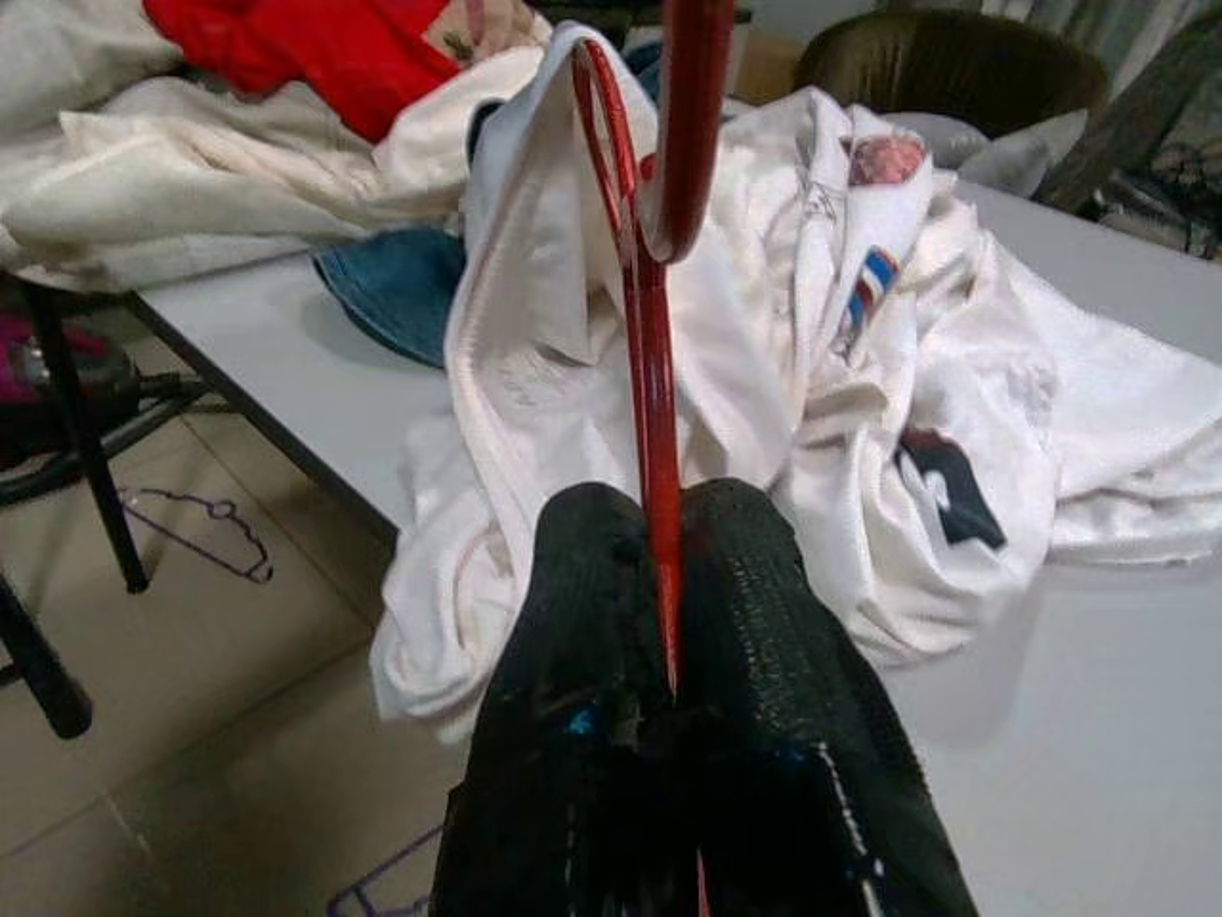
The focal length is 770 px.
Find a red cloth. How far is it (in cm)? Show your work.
Position in the image: (363, 52)
Opposite edges: (209, 70), (459, 70)
Span in pixels = 459 - 209 = 250 px
True span ~ 16.6 cm
Distance = focal length * true span / span in pixels = 770 * 16.6 / 250 = 51.1 cm
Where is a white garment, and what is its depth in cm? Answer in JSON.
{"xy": [974, 354], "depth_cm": 35.4}
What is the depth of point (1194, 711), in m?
0.267
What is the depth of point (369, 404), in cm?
34.8
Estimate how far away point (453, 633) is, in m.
0.223
